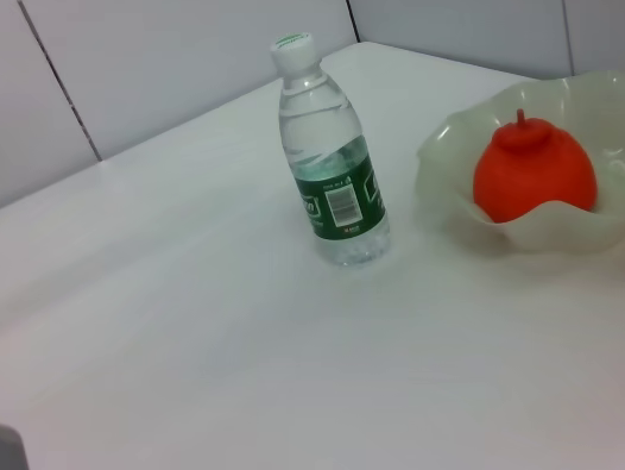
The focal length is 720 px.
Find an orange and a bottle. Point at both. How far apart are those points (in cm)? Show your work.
Orange: at (536, 175), depth ~ 51.0 cm
Bottle: at (333, 173), depth ~ 51.4 cm
Difference in the image plane ~ 14.4 cm
Depth difference = 51.4 - 51.0 = 0.4 cm
Distance = sqrt(difference in the image plane**2 + depth difference**2) = sqrt(14.4**2 + 0.4**2) = 14.4 cm
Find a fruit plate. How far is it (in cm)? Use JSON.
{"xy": [617, 99], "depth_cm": 58.2}
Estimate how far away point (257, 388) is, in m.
0.471
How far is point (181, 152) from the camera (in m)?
0.867
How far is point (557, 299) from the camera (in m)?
0.464
